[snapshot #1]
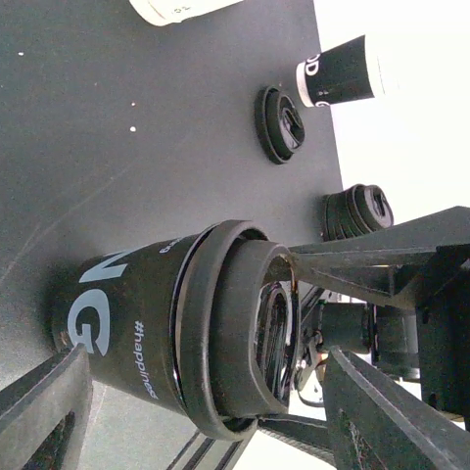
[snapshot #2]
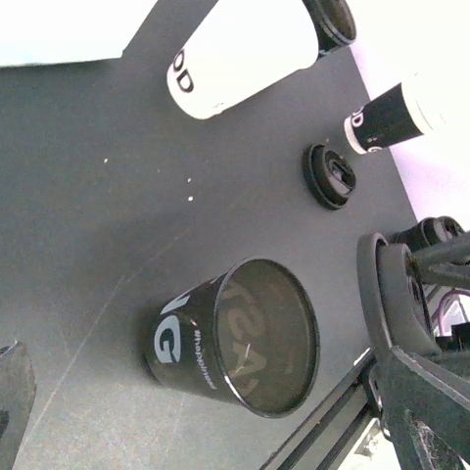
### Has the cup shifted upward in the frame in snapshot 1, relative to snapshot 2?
yes

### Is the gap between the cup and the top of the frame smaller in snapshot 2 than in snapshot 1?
no

